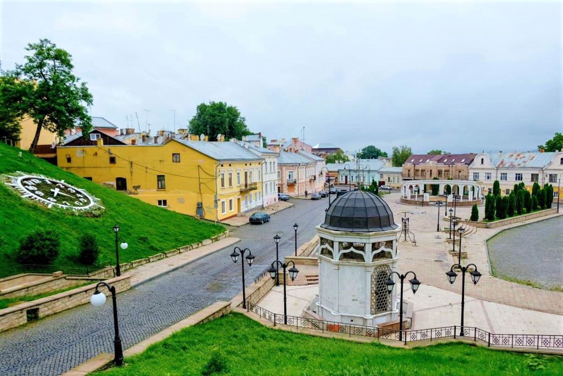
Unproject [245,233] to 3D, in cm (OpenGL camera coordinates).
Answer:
(-320, -406, -3381)

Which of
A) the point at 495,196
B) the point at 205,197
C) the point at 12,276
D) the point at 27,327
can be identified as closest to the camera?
the point at 27,327

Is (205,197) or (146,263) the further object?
(205,197)

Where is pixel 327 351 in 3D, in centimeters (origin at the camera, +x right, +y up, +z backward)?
(142, -505, -1174)

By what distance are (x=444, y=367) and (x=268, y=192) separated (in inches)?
1708

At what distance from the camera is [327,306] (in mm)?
15641

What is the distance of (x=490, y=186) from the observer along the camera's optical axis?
2584 inches

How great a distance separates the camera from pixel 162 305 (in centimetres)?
1614

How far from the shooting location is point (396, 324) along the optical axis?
15.1 meters

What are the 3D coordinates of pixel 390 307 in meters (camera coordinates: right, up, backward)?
(4.41, -4.84, -15.34)

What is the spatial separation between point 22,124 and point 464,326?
44570 mm

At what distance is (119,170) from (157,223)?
13245mm

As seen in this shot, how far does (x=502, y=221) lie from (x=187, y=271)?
115 ft

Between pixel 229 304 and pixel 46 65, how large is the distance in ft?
93.2

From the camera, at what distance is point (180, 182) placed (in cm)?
3803

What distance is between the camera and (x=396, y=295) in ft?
53.0

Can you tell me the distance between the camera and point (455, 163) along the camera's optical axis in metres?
78.4

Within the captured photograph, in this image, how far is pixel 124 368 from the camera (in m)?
9.92

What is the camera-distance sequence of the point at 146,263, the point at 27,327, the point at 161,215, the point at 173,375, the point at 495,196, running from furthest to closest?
the point at 495,196
the point at 161,215
the point at 146,263
the point at 27,327
the point at 173,375

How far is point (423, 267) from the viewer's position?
24.5 metres

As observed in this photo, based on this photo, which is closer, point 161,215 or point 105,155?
point 161,215

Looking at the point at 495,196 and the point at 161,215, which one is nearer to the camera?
the point at 161,215

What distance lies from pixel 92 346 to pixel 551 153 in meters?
70.8
